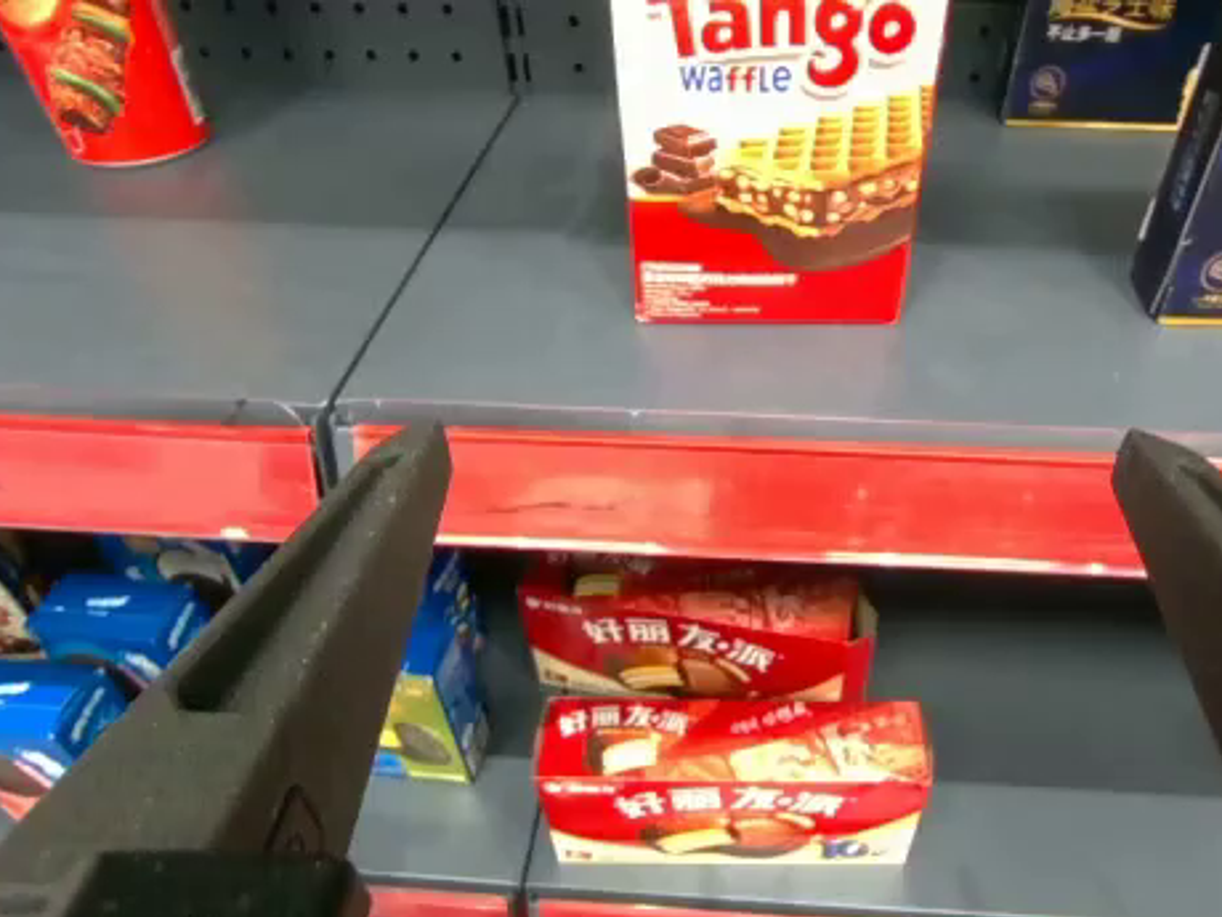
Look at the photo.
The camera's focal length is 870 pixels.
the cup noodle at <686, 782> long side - 22.7 centimetres.
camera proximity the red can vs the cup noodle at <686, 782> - The red can.
